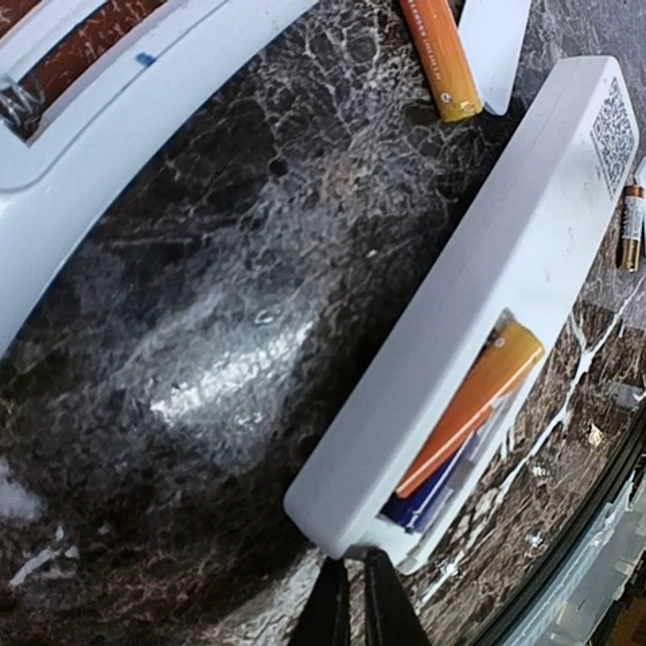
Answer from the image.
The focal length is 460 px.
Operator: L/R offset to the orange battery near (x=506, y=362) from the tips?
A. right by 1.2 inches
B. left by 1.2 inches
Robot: A
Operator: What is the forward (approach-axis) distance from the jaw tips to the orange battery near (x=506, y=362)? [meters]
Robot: 0.019 meters
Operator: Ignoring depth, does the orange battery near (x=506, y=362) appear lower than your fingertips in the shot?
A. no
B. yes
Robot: A
